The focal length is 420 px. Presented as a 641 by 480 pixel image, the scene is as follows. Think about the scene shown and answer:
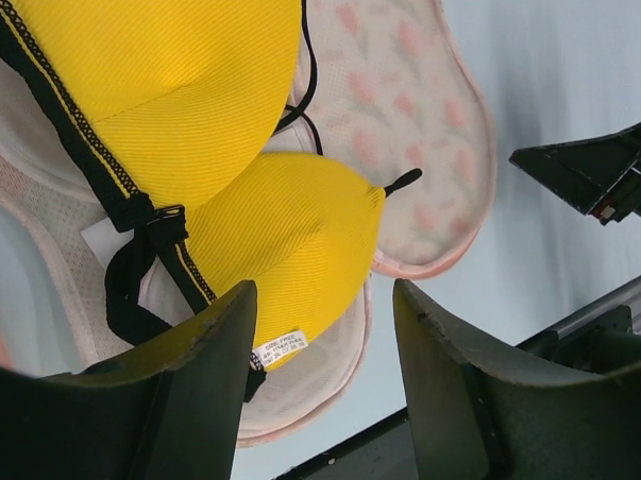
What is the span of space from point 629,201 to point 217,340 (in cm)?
34.4

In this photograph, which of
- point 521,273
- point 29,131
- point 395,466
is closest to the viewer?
point 29,131

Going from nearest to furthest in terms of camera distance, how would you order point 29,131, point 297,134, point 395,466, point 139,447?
point 139,447
point 29,131
point 297,134
point 395,466

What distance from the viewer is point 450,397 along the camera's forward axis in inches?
3.30

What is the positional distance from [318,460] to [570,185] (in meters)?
0.291

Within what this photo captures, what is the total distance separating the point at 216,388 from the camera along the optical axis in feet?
0.321

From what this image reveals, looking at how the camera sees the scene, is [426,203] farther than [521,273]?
No

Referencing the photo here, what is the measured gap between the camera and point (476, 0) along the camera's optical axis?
0.382 m

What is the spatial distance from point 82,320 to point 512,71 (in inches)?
16.79

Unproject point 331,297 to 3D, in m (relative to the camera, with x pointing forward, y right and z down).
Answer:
(0.256, 0.007, 0.035)

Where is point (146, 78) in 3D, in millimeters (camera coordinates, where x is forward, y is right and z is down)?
(199, -83, -77)

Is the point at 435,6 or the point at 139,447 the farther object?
the point at 435,6

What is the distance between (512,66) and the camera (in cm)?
41.2

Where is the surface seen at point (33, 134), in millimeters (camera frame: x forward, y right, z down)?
(193, -132, -49)

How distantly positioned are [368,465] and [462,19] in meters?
0.386

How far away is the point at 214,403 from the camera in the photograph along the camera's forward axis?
0.316ft

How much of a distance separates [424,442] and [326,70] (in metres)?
0.254

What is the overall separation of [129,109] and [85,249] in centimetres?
7.1

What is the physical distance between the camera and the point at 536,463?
56mm

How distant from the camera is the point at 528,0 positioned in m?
0.427

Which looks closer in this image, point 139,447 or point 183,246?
point 139,447

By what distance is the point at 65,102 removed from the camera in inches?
6.79

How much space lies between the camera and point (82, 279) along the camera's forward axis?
0.205 metres
